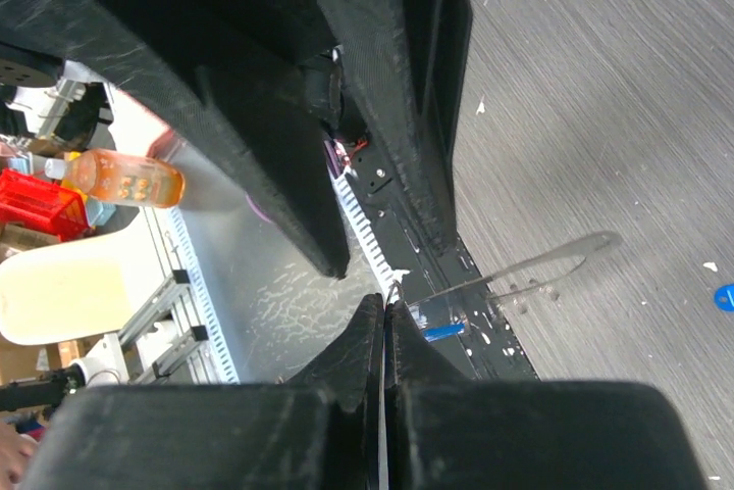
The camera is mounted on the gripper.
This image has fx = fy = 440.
**Tell me how far into the scene the orange bottle sits, measured from the camera. [metres] A rough figure will do. Number only.**
0.7

**Quick one: is the orange bottle under 0.055 m wide?**
nope

**I'd like to know the distance between the basket seen at (29, 201) and the orange bottle seen at (121, 179). [metres] A rough figure will do. Number only.**
2.4

